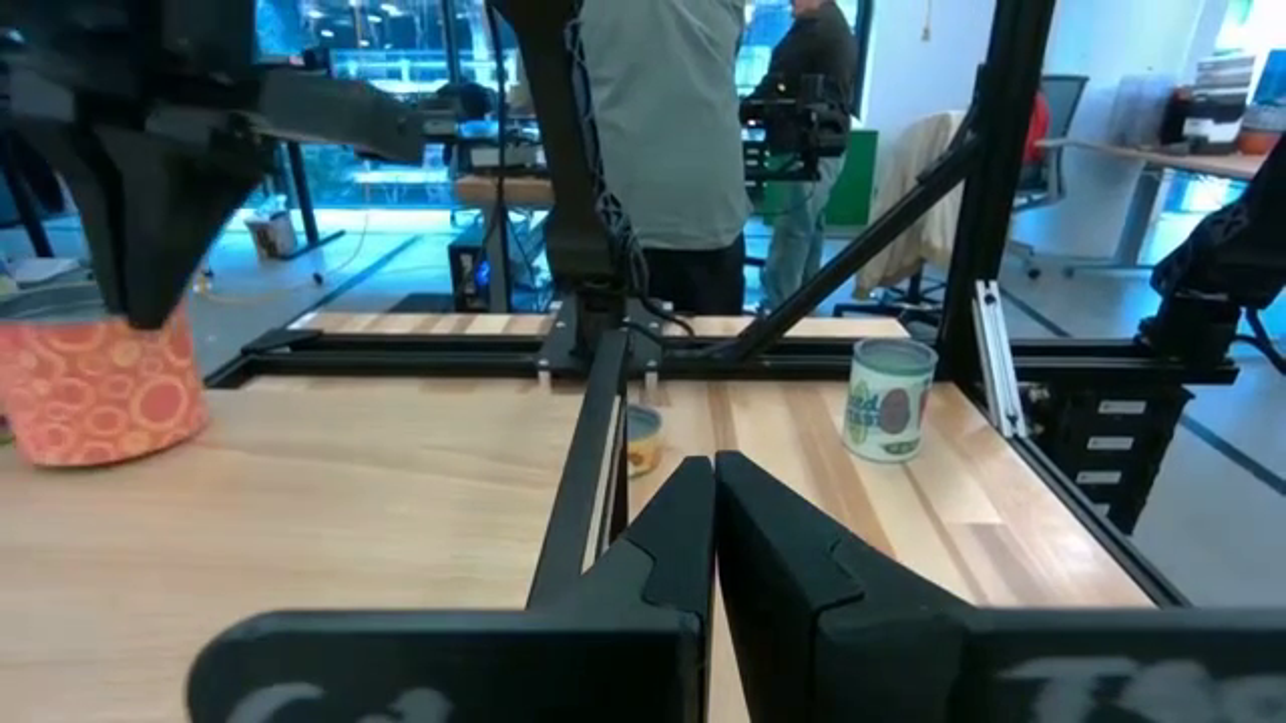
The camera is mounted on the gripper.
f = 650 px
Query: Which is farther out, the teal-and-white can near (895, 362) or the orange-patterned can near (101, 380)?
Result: teal-and-white can
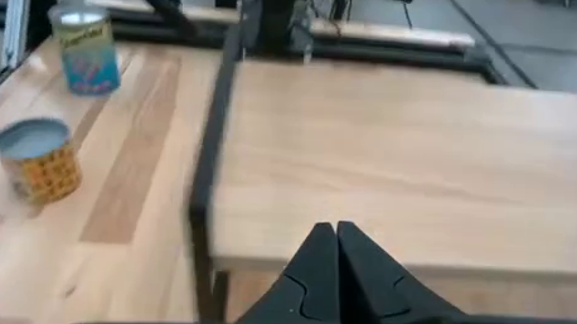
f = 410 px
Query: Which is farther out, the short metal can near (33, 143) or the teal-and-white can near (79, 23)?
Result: teal-and-white can
